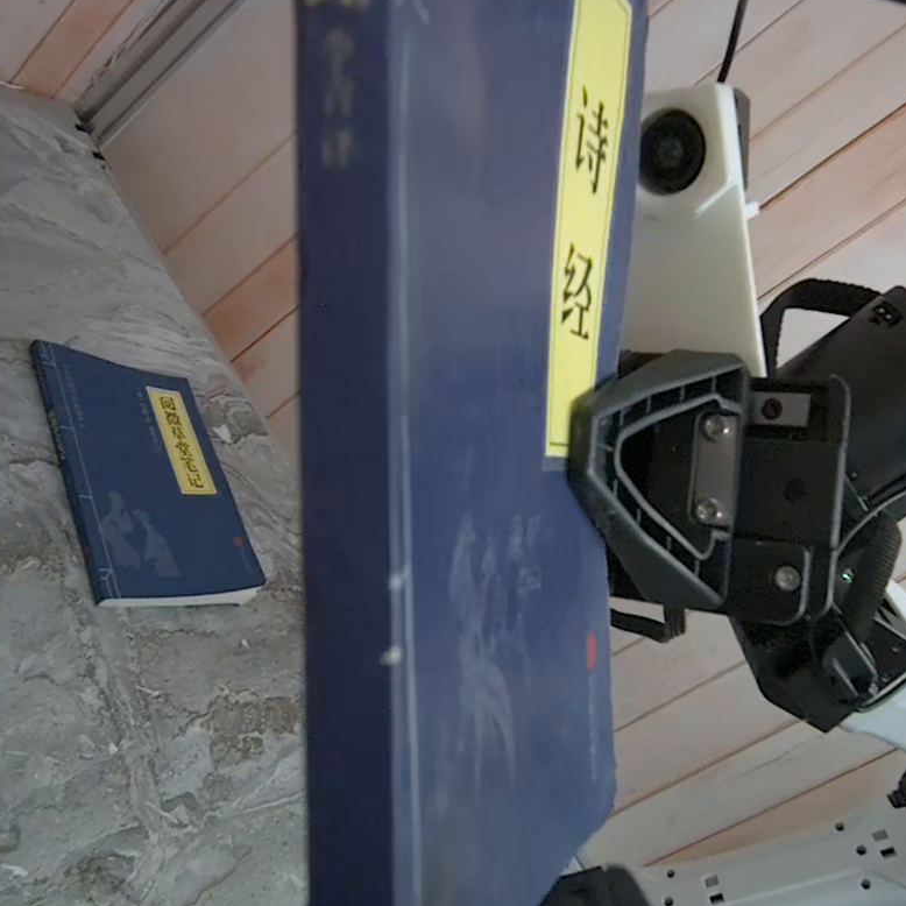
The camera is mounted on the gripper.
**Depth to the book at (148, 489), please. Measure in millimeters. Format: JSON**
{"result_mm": 539}

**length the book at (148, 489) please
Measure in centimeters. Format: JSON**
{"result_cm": 17.9}

